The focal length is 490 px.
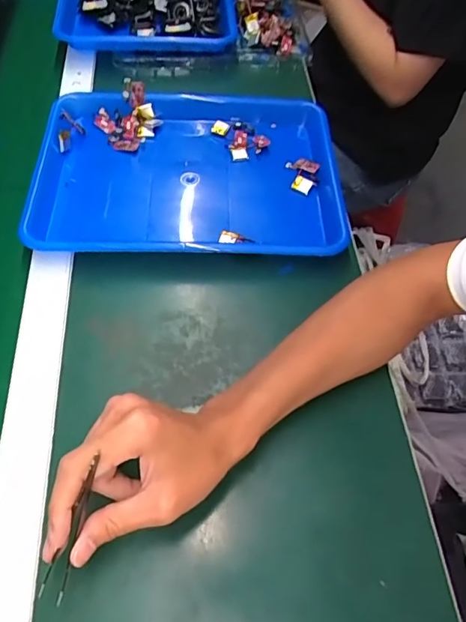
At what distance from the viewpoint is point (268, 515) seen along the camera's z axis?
1.252 feet

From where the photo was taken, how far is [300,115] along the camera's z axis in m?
0.611

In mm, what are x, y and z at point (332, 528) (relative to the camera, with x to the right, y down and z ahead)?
(77, 169, 380)

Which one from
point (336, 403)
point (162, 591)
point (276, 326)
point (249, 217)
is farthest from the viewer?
point (249, 217)

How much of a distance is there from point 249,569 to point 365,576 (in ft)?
0.279

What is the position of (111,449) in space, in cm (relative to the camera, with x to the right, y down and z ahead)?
(-7.4, 8.4, 29.8)

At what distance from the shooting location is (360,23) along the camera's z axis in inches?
28.17

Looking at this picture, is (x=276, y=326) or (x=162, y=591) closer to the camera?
(x=162, y=591)

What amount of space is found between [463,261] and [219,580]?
306 millimetres

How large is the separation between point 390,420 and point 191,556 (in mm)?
197

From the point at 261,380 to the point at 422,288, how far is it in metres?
0.159

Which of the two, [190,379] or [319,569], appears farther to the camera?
[190,379]

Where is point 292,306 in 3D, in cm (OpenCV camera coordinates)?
(6.0, -0.5, 49.0)

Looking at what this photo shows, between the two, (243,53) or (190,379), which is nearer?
(190,379)

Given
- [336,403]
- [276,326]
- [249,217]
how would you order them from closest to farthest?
[336,403] < [276,326] < [249,217]

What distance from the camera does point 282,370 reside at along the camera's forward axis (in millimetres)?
382

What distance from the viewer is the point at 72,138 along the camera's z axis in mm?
584

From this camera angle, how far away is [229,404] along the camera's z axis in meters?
0.373

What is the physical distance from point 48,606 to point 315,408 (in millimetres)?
242

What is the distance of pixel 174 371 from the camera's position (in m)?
0.438

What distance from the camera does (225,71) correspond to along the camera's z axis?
68.8 cm

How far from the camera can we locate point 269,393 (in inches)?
14.68

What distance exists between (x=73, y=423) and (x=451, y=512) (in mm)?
364
